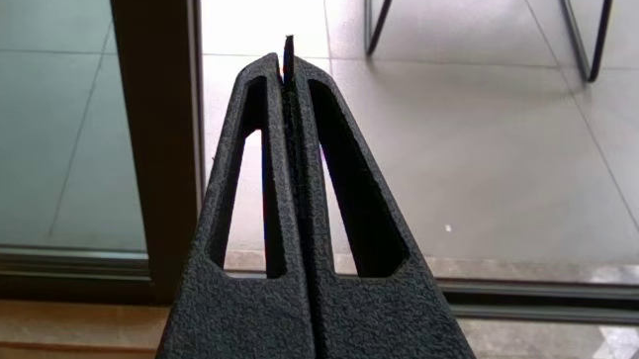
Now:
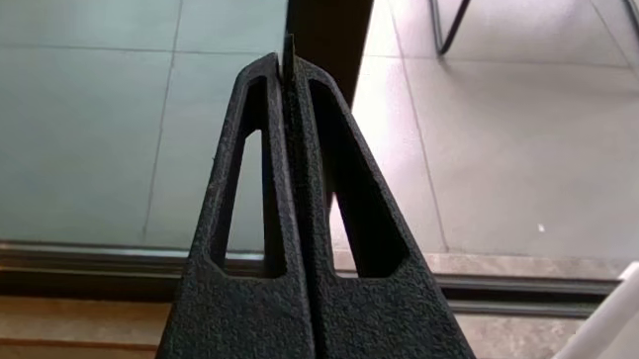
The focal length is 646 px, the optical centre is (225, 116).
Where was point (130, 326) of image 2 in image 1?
[20, 325]
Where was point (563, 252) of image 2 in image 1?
[468, 253]
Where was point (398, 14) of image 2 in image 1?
[331, 15]
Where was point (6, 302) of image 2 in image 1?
out of view
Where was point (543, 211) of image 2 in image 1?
[453, 212]
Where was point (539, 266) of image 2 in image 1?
[441, 267]
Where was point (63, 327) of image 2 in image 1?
out of view
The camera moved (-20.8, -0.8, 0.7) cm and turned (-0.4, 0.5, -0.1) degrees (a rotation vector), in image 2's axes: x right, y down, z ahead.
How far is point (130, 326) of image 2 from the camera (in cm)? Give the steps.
In image 1: (20, 325)
Lens distortion: small
With the camera's turn undone = (20, 325) rotated by (0.4, -0.5, 0.1) degrees = (14, 320)
Disparity in x = 14 - 130 = -116 px
Pixels from centre = 14 - 225 = -211 px
Depth = (focal length * move right - pixels from centre * move ahead) / disparity = (646 * (-20.8) - (-211) * 0.7) / (-116) = (-13436.8 - (-147.7)) / (-116) = -13289.1 / (-116) = 114.6 cm
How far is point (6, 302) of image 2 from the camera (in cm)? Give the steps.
In image 1: out of view, so can't triangulate
Estimated depth ≈ 118.3 cm
